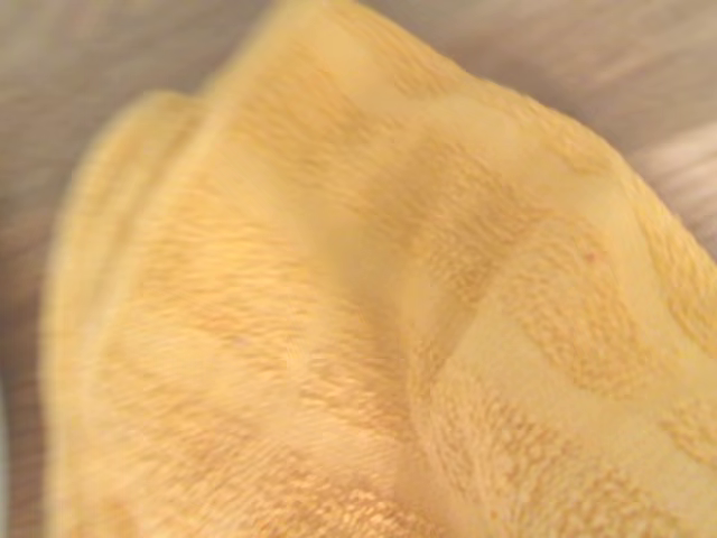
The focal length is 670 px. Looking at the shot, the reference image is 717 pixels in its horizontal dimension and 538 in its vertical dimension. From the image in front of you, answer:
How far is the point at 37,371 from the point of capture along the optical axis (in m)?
0.226

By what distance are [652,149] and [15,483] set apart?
22.6 centimetres

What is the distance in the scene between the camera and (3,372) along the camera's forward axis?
0.227m

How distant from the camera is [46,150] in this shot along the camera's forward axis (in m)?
0.226

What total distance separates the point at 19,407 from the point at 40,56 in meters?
0.117

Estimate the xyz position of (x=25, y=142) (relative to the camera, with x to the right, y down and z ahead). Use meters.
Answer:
(-0.115, -0.043, 0.226)

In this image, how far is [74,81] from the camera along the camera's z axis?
22.4 cm

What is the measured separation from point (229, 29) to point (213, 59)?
0.011 m

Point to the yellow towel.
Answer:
(370, 315)

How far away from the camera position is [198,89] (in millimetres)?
217

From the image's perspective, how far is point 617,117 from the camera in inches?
7.31

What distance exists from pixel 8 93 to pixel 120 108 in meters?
0.040

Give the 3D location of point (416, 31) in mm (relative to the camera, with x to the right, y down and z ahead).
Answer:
(14, -70, 196)

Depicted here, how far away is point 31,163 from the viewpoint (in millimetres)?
227

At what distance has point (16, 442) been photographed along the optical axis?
0.227 meters
